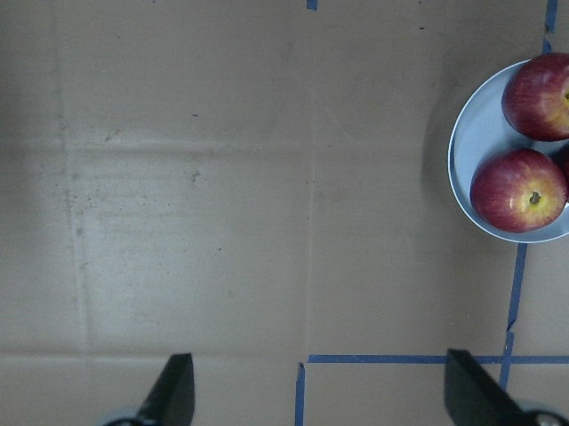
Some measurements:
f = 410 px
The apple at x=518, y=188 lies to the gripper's right.
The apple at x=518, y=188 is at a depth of 36.4cm.
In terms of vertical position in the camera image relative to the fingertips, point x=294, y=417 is further down.
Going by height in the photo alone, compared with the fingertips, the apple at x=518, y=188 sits higher.
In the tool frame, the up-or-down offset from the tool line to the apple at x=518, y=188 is 6.1cm up.
